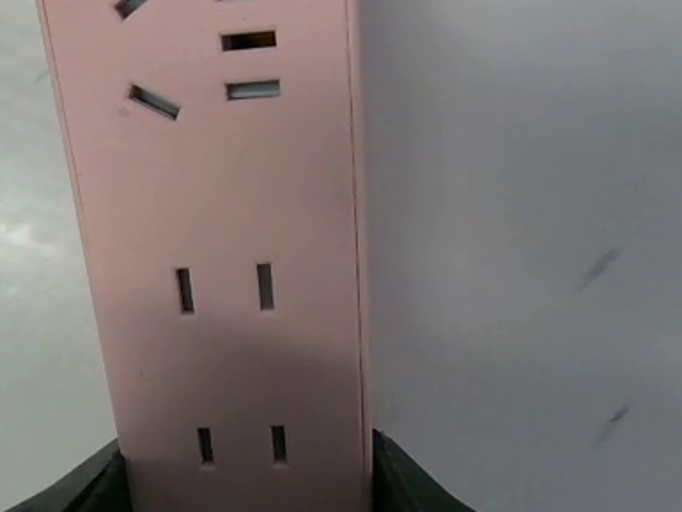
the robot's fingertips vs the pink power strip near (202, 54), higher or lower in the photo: Lower.
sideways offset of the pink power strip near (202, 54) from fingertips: Left 0.6 cm.
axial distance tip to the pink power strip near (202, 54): 1.4 cm.
